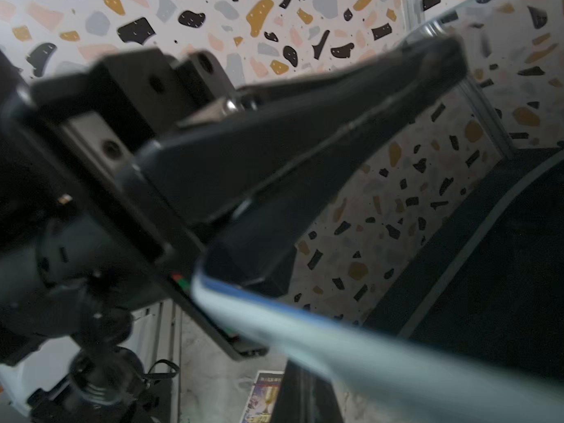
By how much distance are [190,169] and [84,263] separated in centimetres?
6.6

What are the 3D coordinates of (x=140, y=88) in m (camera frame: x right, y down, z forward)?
(-0.041, -0.034, 0.084)

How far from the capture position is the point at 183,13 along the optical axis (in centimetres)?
51.8

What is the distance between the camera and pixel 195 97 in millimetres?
101

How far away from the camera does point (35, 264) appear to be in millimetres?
115

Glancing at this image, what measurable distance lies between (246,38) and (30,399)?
584 millimetres

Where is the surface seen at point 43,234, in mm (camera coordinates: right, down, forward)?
(-91, 8, 115)

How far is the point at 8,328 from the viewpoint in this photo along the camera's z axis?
5.43 inches

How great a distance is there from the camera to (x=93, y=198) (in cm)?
7.7

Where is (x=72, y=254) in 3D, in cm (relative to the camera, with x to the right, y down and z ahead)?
(-7.4, 1.4, 10.5)

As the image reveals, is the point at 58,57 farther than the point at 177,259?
Yes

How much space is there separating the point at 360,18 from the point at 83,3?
528 mm

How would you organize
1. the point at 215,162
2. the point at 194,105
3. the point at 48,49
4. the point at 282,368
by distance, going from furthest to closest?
the point at 48,49, the point at 282,368, the point at 194,105, the point at 215,162

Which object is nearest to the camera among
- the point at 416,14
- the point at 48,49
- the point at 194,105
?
the point at 194,105

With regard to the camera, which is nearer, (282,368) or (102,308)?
(102,308)

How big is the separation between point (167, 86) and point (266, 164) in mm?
50

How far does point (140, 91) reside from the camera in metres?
0.08

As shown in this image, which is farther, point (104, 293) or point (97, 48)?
point (97, 48)

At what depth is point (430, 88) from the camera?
0.06m

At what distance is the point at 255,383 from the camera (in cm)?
36.4

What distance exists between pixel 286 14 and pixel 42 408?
26.02 inches

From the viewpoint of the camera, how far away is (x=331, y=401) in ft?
0.23
